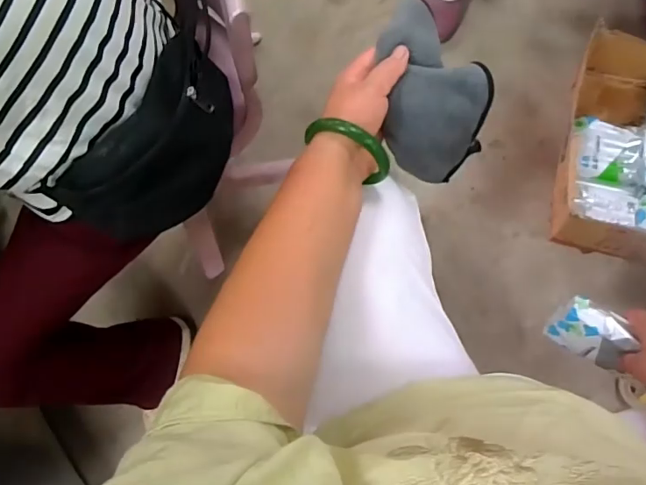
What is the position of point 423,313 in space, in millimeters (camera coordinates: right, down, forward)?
(94, 69, 511)

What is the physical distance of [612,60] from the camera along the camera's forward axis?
84.7 cm

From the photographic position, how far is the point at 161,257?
963 millimetres

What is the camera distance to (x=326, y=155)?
43.9 centimetres

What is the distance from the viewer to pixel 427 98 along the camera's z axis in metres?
0.477

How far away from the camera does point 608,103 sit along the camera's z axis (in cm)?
89.6

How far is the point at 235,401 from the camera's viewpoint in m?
0.307

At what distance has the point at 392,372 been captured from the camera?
484 millimetres

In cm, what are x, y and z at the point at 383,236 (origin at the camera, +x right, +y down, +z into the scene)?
(5.6, -0.5, 50.0)

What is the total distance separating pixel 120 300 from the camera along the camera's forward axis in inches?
39.65

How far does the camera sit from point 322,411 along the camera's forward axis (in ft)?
1.570

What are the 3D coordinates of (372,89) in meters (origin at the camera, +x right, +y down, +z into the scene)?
(0.041, -0.132, 0.455)
